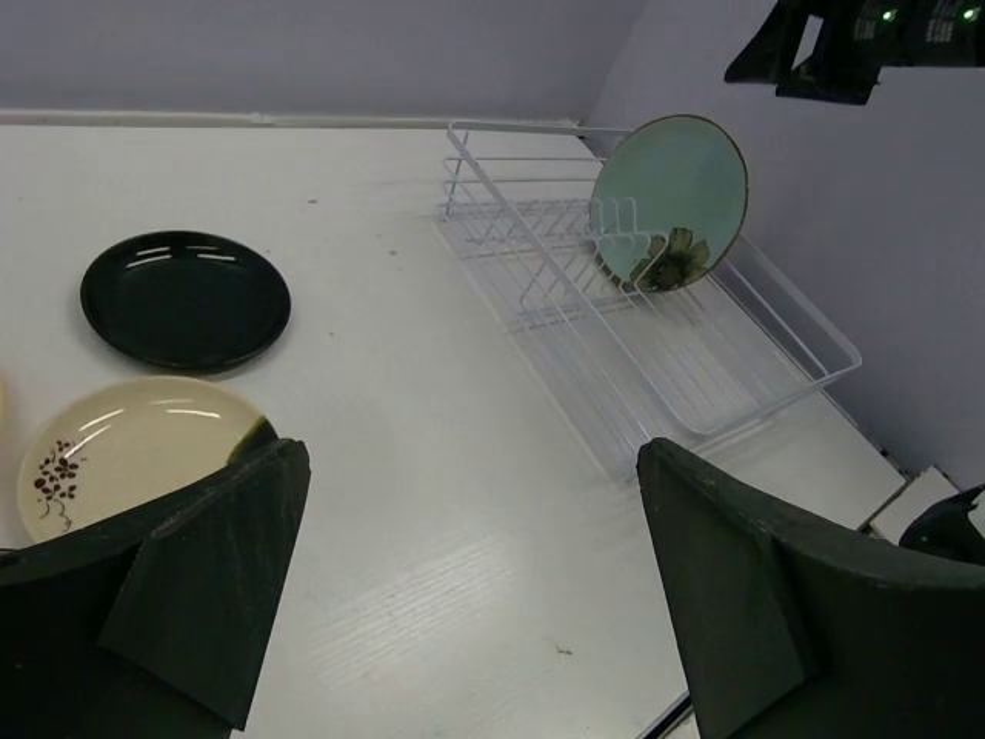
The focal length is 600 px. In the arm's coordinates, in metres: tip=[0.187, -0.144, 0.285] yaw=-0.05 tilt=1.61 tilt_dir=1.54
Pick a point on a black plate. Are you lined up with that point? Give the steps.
Black plate: pixel (193, 300)
Where the gripper would land, going straight down: (316, 709)
Offset right in the picture ≈ -0.154 m
Offset up in the picture ≈ 0.280 m
Picture right, in the arm's axes = (cos(yaw), sin(yaw)) = (cos(-0.05), sin(-0.05)) = (0.999, -0.050)
Picture up, in the arm's axes = (-sin(yaw), cos(yaw)) = (0.050, 0.999)
Move = offset right × picture right + offset up × picture up = -0.154 × (0.999, -0.050) + 0.280 × (0.050, 0.999) = (-0.140, 0.287) m
Target = tip + move = (0.187, -0.144) + (-0.140, 0.287) = (0.047, 0.143) m
Distance to move = √((-0.140)² + 0.287²) = 0.319 m
Lined up (within 0.02 m)? 0.319 ≥ 0.02, so no
